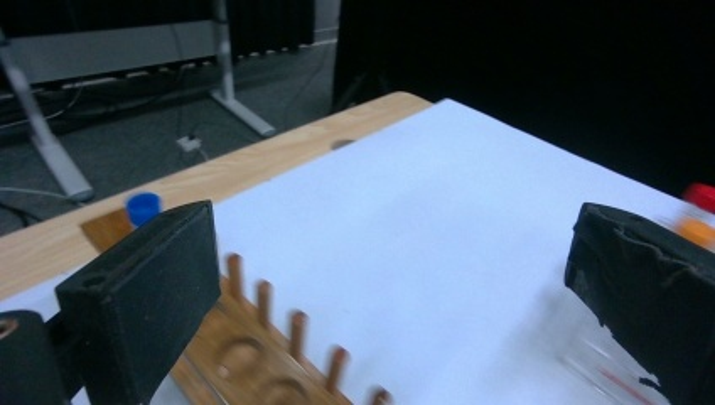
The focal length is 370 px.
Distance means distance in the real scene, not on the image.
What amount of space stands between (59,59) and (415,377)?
5.321ft

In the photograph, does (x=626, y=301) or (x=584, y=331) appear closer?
(x=626, y=301)

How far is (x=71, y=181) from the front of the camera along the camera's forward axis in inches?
47.82

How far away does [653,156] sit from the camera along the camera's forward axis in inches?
32.39

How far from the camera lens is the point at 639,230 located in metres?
0.071

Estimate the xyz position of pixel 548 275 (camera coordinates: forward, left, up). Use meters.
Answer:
(0.359, -0.188, -0.072)

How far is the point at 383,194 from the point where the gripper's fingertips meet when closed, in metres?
0.310

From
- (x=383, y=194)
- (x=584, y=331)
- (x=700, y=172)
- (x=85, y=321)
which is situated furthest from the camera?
(x=700, y=172)

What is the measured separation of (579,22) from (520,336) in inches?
33.02

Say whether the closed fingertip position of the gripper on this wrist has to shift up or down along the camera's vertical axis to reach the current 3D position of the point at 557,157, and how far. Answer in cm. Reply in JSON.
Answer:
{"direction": "up", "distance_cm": 7.5}

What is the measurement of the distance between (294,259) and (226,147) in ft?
4.322

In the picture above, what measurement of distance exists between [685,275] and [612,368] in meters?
0.261

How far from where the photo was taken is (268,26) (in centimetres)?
226.0

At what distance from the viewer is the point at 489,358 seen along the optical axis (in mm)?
282

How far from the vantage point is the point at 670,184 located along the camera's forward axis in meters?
0.832

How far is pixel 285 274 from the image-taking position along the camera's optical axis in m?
0.318

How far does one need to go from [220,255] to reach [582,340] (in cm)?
30.3

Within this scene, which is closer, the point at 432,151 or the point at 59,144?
the point at 432,151

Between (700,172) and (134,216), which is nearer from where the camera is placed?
(134,216)

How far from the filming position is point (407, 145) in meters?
0.514

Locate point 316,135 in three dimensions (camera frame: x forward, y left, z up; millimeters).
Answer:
(540, 61, 99)

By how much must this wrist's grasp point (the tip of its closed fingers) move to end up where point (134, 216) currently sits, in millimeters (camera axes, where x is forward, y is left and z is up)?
(70, 123, 1)

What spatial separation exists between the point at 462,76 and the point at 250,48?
1.589 m

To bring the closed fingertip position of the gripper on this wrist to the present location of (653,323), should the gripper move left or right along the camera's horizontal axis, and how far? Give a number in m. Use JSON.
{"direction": "right", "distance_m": 0.045}

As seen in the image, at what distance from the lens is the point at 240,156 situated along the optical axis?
0.476m

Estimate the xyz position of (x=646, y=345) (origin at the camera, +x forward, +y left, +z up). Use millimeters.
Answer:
(68, -54, -27)

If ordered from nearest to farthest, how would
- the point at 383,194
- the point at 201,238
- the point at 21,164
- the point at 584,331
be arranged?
1. the point at 201,238
2. the point at 584,331
3. the point at 383,194
4. the point at 21,164
